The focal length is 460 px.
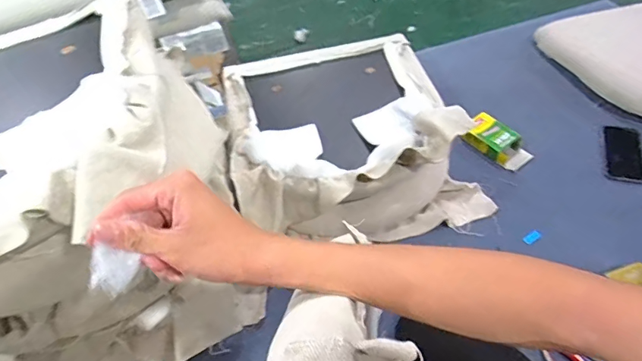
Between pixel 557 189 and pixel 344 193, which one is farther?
pixel 557 189

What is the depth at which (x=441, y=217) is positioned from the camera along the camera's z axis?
917 mm

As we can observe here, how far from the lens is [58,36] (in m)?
0.79

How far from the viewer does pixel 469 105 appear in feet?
4.00

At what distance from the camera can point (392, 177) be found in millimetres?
841

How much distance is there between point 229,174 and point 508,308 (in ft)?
2.00

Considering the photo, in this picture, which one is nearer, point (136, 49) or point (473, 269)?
point (473, 269)

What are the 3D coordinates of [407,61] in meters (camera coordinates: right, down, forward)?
(0.206, -0.282, 1.080)

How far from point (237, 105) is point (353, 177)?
346 mm

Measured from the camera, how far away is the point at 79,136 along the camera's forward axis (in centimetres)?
54.1

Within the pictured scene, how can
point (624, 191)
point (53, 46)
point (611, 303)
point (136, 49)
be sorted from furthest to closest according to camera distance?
point (624, 191)
point (53, 46)
point (136, 49)
point (611, 303)

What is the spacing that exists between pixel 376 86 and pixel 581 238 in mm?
541

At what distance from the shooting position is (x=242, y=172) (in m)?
0.86

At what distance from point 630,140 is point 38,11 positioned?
1.71m

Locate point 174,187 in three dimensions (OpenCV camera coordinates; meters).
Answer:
(-0.110, 0.006, 0.348)

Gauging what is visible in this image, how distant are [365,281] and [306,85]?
771 mm

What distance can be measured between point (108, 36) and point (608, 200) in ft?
3.15

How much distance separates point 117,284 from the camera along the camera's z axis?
34.3 centimetres

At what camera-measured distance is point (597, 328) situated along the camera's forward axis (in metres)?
0.31

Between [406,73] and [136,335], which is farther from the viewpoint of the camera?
[406,73]

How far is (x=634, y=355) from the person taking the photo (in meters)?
0.30

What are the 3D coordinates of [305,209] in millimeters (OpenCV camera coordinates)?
(-29, 56, 869)

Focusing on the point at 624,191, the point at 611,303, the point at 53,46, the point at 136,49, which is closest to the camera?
the point at 611,303
